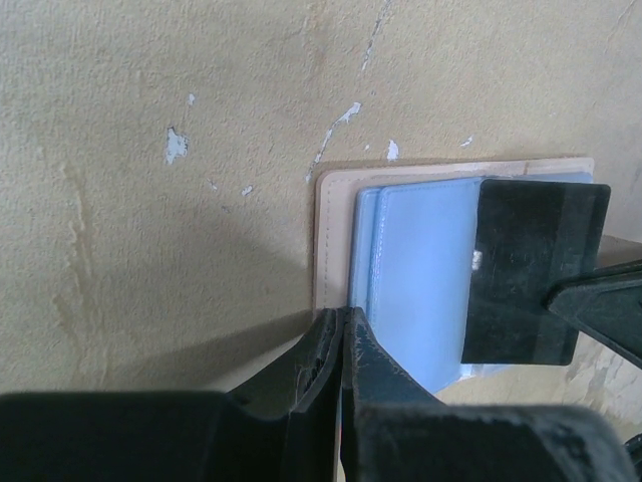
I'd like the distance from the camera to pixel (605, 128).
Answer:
209 millimeters
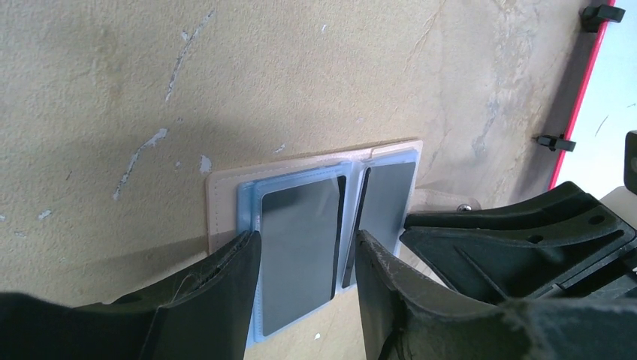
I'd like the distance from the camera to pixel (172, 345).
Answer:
60 millimeters
